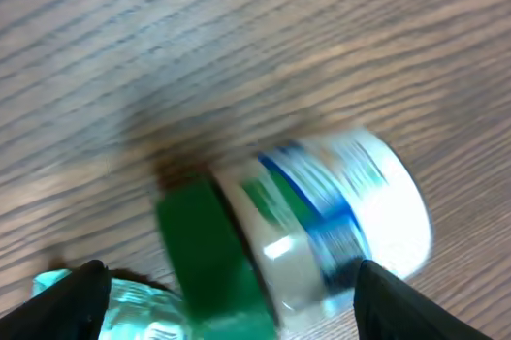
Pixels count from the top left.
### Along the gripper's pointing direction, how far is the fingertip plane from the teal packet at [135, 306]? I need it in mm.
About 30 millimetres

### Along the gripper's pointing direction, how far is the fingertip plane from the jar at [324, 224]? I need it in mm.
About 10 millimetres

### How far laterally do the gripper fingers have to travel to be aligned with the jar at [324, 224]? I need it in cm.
Right 3.1 centimetres

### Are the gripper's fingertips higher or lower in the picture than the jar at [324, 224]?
Lower

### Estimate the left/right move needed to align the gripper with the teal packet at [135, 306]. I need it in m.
Left 0.042 metres

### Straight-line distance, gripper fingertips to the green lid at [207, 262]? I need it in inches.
About 0.3 inches

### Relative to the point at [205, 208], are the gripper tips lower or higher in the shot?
Lower

